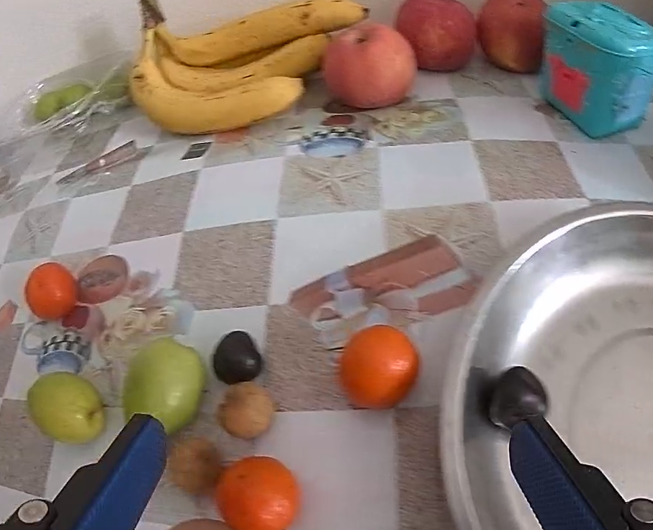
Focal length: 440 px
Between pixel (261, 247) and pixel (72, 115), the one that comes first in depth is pixel (261, 247).
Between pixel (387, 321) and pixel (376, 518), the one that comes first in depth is pixel (376, 518).
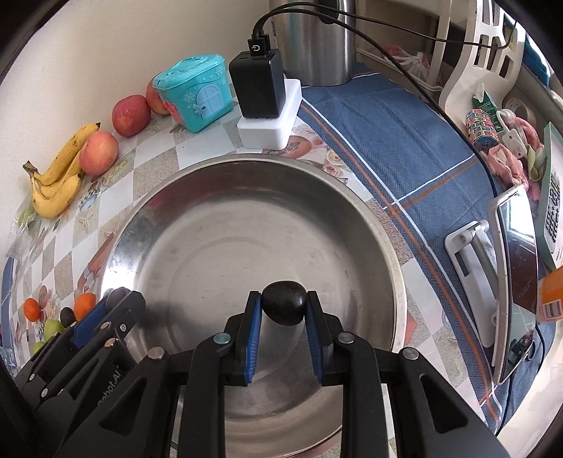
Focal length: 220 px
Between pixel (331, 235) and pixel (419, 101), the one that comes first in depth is pixel (331, 235).
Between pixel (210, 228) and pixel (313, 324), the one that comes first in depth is pixel (313, 324).
